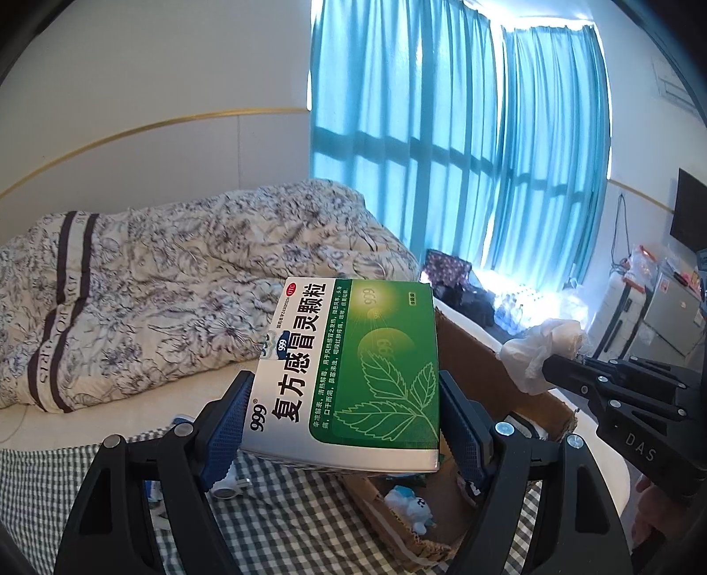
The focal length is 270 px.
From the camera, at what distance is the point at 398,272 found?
23.93 inches

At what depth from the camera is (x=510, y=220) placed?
5.974 feet

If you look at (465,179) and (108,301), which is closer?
(108,301)

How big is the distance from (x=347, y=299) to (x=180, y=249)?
697 mm

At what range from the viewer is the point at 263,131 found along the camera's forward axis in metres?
0.953

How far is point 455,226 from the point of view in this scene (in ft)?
6.108

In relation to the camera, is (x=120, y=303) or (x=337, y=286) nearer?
(x=337, y=286)

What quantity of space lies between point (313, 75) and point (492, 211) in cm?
168.4

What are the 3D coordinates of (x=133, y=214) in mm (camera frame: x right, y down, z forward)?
(-722, -307, 695)

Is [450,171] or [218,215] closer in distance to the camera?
[218,215]

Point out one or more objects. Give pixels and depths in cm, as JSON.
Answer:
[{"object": "open cardboard box", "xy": [486, 354], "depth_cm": 31.0}]

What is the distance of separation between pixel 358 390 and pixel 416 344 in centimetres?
2.8

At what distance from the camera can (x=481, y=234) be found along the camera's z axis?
1975 millimetres

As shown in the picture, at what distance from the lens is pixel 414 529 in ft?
0.685

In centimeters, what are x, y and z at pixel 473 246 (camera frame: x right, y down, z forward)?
(106.2, -46.7, 200.8)

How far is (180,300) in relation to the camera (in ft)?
1.739

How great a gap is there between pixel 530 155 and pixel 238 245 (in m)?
2.086

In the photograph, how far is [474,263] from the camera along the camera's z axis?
209.2 cm
